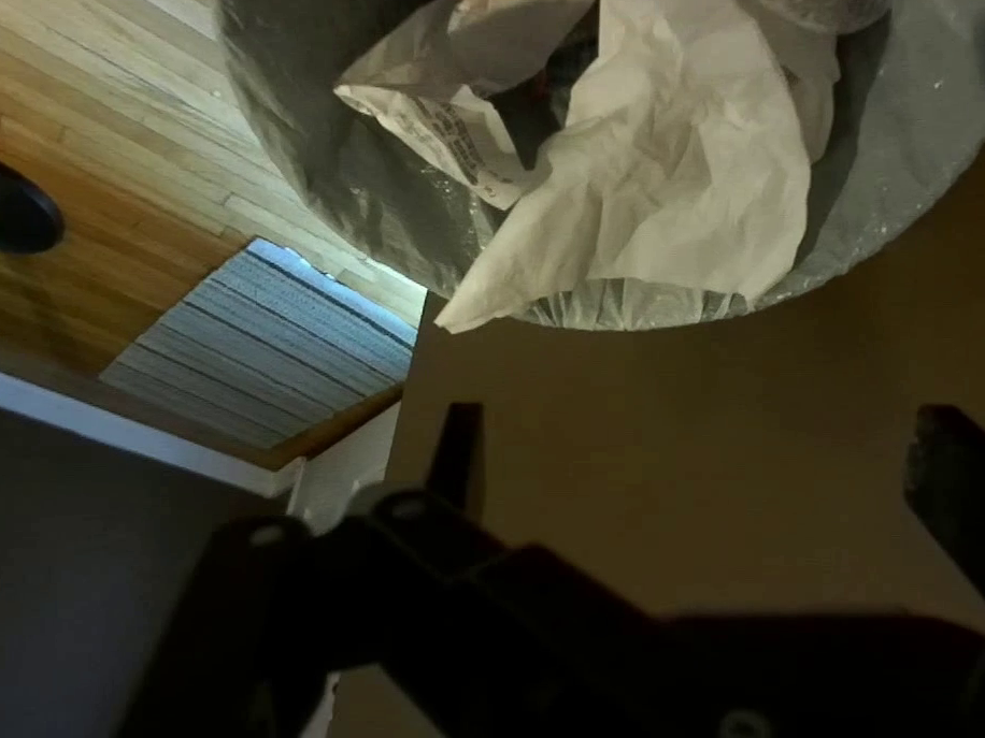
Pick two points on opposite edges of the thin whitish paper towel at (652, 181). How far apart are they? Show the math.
Real size ~ 11.4 cm
Opposite edges: (553, 136), (796, 247)
Size in pixels = sqrt((796 - 553)**2 + (247 - 136)**2) = 267 px
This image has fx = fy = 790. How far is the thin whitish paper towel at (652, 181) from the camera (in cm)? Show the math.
Depth = focal length * real size / size in pixels = 790 * 11.4 / 267 = 33.7 cm
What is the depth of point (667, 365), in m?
0.737
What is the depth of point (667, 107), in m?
0.311
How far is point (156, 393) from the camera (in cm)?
285.7
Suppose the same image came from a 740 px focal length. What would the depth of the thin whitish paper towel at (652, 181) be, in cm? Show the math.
Depth = focal length * real size / size in pixels = 740 * 11.4 / 267 = 31.6 cm
